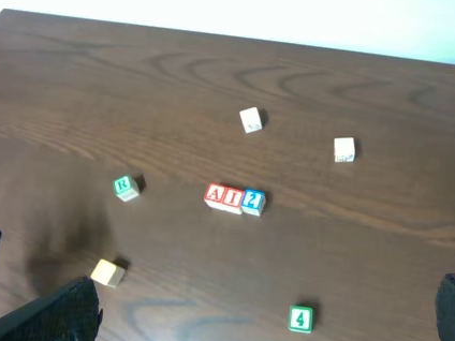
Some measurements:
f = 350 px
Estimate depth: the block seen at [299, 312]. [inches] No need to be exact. 18 inches
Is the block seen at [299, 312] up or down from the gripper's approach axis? down
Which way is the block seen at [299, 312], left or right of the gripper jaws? right
